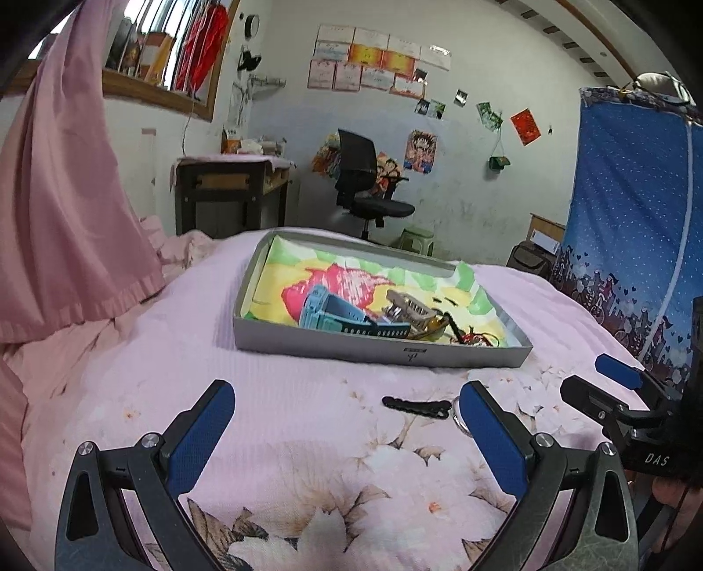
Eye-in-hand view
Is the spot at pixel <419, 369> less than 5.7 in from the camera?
No.

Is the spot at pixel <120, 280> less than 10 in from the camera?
No.

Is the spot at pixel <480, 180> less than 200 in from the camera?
Yes.

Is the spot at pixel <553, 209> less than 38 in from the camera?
No.

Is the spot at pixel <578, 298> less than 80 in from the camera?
Yes.

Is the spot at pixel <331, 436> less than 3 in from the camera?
No.

